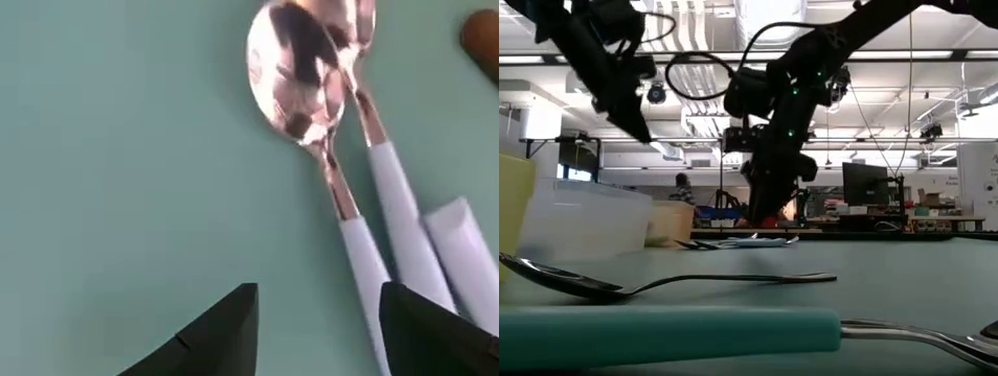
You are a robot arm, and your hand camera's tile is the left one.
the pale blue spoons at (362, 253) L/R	right
